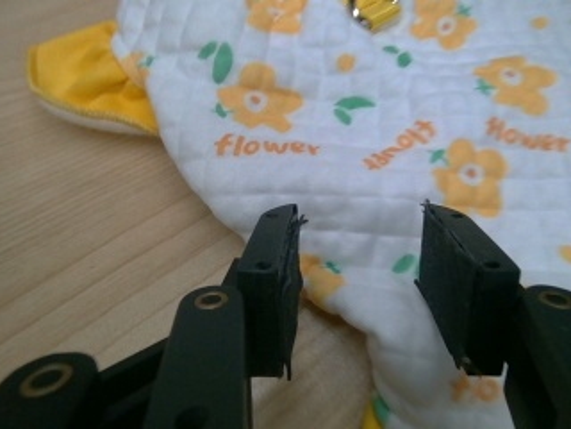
### The surface at [545, 154] from the surface at [175, 43], distance? (in inches)
5.6 inches

### The surface at [393, 201] from the surface at [391, 335], distance? (in inches)
1.7 inches

### The surface at [182, 75] from the surface at [384, 372], distance? (in inches)
4.8 inches

### Compare the depth of the surface at [545, 154] and the surface at [391, 335]; which is closer to the camera?
the surface at [391, 335]

### The surface at [175, 43] is how far from the camera? (in inches)
6.0 inches

### How far from the camera would you say the surface at [182, 75] is? (in inches)
5.8 inches

